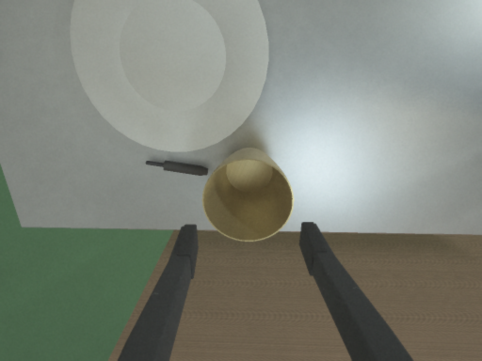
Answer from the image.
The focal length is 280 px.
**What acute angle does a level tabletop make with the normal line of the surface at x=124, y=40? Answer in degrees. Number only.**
89

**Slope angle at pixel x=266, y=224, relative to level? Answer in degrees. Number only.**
83

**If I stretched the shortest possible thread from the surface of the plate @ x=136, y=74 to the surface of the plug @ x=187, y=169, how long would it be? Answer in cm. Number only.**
1.5

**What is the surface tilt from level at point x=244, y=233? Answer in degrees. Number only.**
85

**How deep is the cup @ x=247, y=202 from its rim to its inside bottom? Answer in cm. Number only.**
6.9

